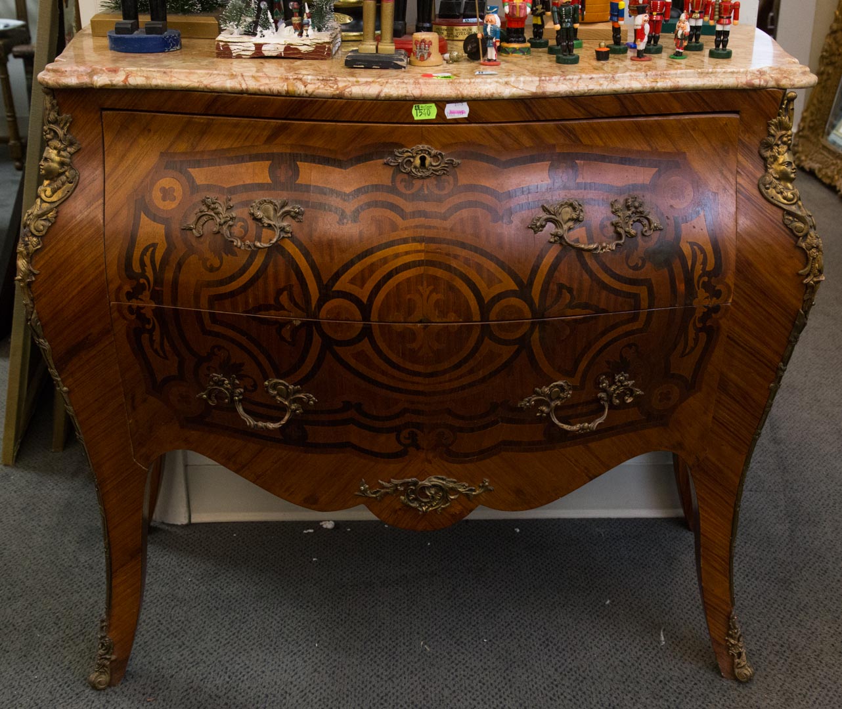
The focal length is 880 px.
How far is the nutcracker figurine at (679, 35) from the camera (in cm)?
135.1
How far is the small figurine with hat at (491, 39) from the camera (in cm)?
131.2
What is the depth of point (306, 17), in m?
1.34
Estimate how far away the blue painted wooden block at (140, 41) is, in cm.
133.7
